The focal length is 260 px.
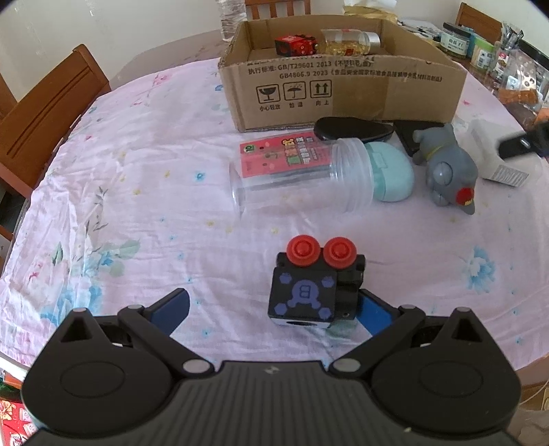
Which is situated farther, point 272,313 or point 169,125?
point 169,125

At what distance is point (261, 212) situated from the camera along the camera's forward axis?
0.633 ft

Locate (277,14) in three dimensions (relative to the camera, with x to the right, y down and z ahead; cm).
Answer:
(3.2, -107.1, 93.0)

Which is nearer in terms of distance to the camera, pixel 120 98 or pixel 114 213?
pixel 114 213

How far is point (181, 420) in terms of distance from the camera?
0.128 feet

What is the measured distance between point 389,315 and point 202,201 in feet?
0.539

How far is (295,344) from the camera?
0.465 ft

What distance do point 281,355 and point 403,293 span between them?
8.7 centimetres

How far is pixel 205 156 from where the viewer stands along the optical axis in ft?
0.770

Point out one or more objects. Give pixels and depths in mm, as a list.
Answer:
- cardboard box (343, 85): 199 mm
- mint case (389, 171): 175 mm
- grey toy (446, 171): 148 mm
- red label (286, 155): 209 mm

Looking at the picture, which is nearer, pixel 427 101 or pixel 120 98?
pixel 427 101

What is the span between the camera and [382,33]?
317 mm

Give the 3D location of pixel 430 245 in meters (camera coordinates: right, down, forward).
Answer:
(0.117, 0.011, 0.162)

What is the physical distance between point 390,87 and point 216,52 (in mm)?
384

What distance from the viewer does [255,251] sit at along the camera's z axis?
0.581ft

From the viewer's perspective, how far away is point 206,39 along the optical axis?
0.487 metres

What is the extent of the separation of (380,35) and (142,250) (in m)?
0.486

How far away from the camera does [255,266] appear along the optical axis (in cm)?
17.1
